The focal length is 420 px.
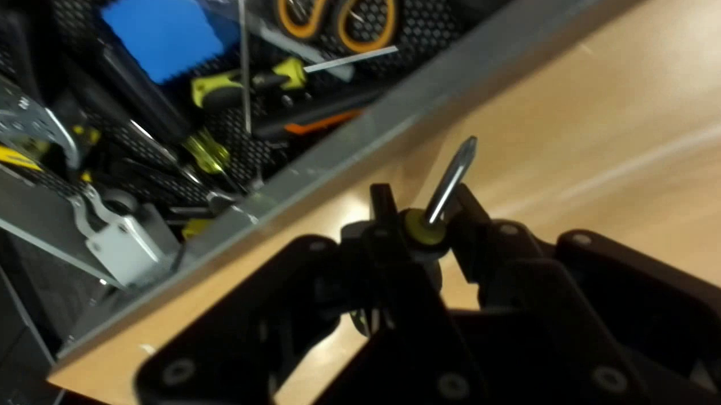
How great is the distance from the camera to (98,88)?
28.7 centimetres

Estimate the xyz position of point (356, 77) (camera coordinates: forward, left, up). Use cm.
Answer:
(28.5, 0.3, 8.5)

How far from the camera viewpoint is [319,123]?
0.29 metres

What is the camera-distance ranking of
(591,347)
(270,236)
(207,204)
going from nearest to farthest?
1. (591,347)
2. (270,236)
3. (207,204)

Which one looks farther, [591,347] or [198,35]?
[198,35]

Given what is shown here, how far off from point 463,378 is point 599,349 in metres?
0.03

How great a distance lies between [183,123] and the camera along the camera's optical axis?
0.30 m

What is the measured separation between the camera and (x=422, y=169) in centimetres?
21.1

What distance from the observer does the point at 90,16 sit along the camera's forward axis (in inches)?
10.50

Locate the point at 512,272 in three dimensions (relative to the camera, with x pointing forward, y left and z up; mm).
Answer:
(98, -35, -16)

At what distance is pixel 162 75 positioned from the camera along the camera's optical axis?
0.27 meters

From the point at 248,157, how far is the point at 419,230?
213mm

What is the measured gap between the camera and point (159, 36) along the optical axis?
0.26 metres

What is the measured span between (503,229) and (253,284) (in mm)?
73

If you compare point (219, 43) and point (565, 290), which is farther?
point (219, 43)

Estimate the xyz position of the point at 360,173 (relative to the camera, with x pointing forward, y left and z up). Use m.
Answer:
(0.217, 0.000, 0.015)

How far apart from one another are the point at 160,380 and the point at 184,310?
231mm

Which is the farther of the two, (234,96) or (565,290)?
(234,96)

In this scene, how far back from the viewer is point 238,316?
0.303 ft

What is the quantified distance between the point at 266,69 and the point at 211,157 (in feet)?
0.27

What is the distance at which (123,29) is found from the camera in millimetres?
254

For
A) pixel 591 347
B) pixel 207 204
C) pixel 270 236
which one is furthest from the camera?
pixel 207 204
